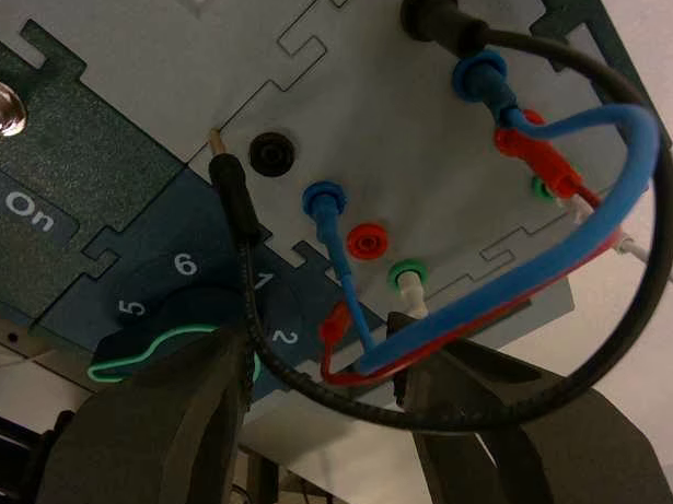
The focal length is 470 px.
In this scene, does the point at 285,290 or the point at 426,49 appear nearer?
the point at 426,49

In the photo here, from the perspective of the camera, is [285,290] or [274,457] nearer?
[285,290]

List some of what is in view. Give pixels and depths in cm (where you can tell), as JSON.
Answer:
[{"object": "black wire", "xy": [654, 262]}, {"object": "bare red socket", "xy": [368, 239], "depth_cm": 16.1}, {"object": "black socket", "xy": [273, 152], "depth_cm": 13.7}, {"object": "red wire", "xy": [463, 329]}, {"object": "blue wire", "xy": [618, 198]}]

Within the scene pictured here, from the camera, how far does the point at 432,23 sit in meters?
0.10

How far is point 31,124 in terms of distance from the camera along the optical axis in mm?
126

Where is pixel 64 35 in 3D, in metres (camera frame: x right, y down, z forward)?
(-0.070, -0.056, 0.113)

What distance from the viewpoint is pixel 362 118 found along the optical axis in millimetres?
134

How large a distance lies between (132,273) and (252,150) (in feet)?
0.23

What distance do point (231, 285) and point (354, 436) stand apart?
28.6cm

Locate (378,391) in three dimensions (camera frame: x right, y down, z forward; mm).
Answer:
(19, 65, 219)

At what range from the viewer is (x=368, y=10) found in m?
0.12

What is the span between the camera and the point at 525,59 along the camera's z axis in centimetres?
12.8

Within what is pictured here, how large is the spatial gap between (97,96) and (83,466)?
3.89 inches

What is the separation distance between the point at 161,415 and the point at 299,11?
0.10m

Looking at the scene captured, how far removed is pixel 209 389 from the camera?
0.285ft

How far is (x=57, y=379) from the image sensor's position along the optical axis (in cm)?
45.1

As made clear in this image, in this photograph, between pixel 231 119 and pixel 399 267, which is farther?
pixel 399 267

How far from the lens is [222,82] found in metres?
0.12
